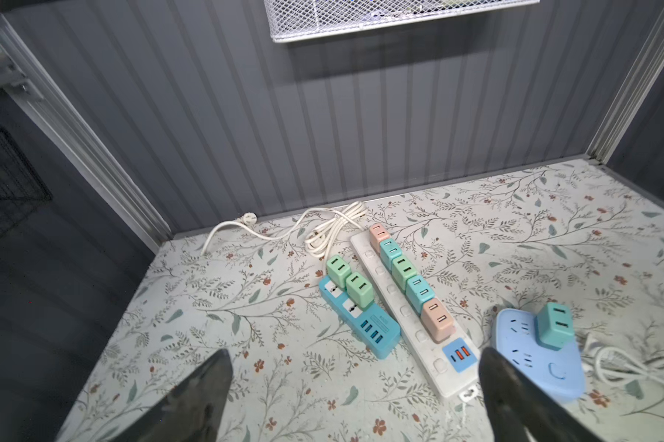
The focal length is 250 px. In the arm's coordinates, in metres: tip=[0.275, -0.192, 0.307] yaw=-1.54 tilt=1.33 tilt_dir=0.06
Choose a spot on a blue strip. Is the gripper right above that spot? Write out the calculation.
Blue strip: at (368, 329)
Where the gripper would land: below the picture
Gap right in the picture ≈ -0.006 m
Gap up in the picture ≈ 0.150 m
Picture right, in the arm's axes = (cos(yaw), sin(yaw)) = (cos(-1.54), sin(-1.54)) = (0.031, -1.000)
Picture up, in the arm's axes = (-sin(yaw), cos(yaw)) = (1.000, 0.031)
Move = gap right · picture right + gap up · picture up = -0.006 · (0.031, -1.000) + 0.150 · (1.000, 0.031) = (0.150, 0.011) m
Target = tip + move = (0.275, -0.192) + (0.150, 0.011) = (0.425, -0.181) m
Distance to move = √(0.150² + 0.011²) = 0.150 m
Lined up (within 0.02 m)? 0.150 ≥ 0.02, so no
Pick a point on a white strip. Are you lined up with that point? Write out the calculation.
White strip: at (386, 286)
Where the gripper would land: below the picture
Gap right in the picture ≈ 0.030 m
Gap up in the picture ≈ 0.216 m
Picture right, in the arm's axes = (cos(yaw), sin(yaw)) = (cos(-1.54), sin(-1.54)) = (0.031, -1.000)
Picture up, in the arm's axes = (-sin(yaw), cos(yaw)) = (1.000, 0.031)
Move = gap right · picture right + gap up · picture up = 0.030 · (0.031, -1.000) + 0.216 · (1.000, 0.031) = (0.217, -0.023) m
Target = tip + move = (0.275, -0.192) + (0.217, -0.023) = (0.492, -0.215) m
Distance to move = √(0.217² + (-0.023)²) = 0.218 m
Lined up (within 0.02 m)? 0.218 ≥ 0.02, so no
